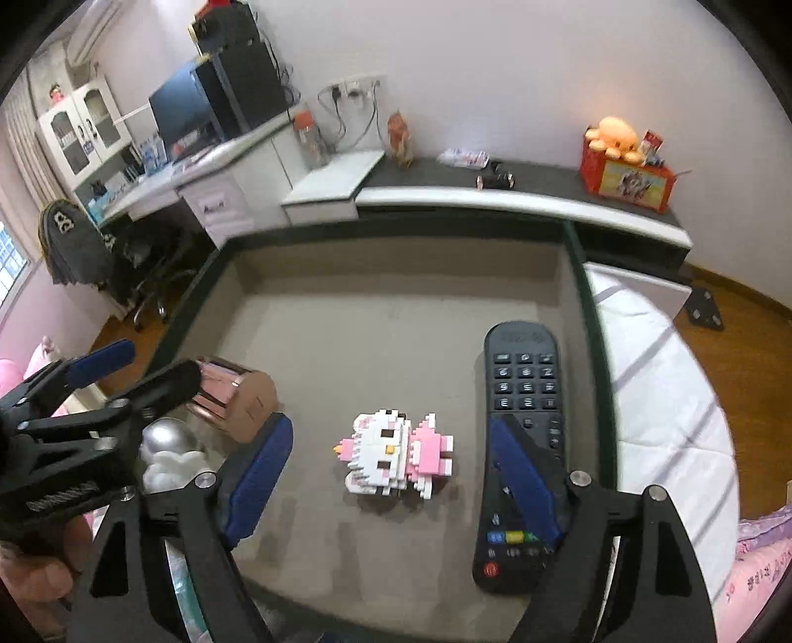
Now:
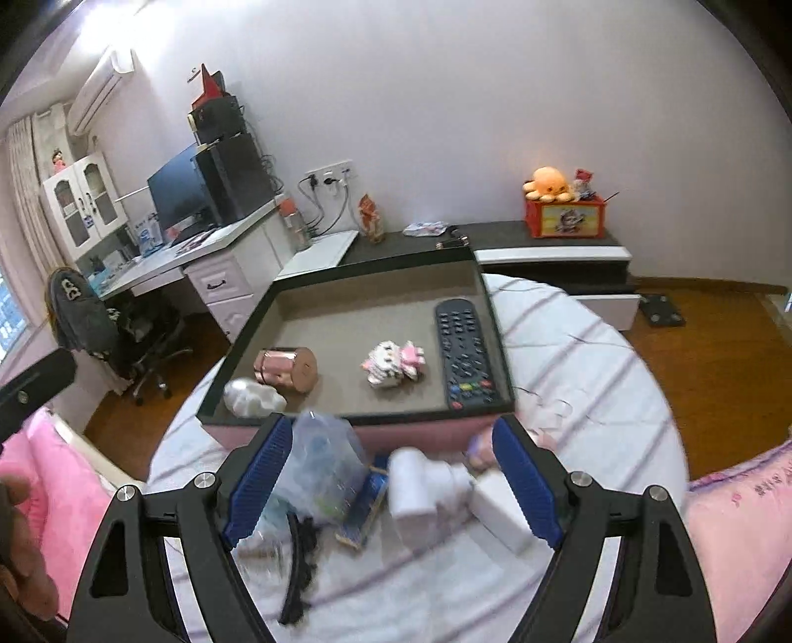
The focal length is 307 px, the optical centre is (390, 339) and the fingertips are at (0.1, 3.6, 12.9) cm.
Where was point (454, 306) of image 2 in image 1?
[523, 341]
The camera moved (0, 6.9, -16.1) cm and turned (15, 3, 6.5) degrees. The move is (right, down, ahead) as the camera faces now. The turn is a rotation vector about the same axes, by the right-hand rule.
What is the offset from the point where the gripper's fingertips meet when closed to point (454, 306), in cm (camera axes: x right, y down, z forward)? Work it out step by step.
Same point in image 1: (523, 341)
Lens distortion: small
Corrected for the turn = (523, 341) rotated by (-15, -3, -6.5) degrees = (512, 408)
Shift in y = 408 − 306 = 102 px
Pixels from centre = 408 − 339 = 69 px
Depth = (focal length × move down − pixels from centre × move ahead) ÷ shift = (307 × 6.9 − 69 × (-16.1)) ÷ 102 = (2118.3 − (-1110.9)) ÷ 102 = 3229.2 ÷ 102 = 31.7 cm
Right of the camera = (x − centre x) × depth ÷ focal length = (454 − 390) × 31.7 ÷ 307 = 6.6 cm
Down from the camera = (y − centre y) × depth ÷ focal length = (306 − 339) × 31.7 ÷ 307 = -3.4 cm
From the fingertips = (right, down, depth) − fingertips = (6.6, -3.4, 31.7) − (0.1, 3.6, 12.9) = (6.5, -7.0, 18.8) cm
Between the fingers? no
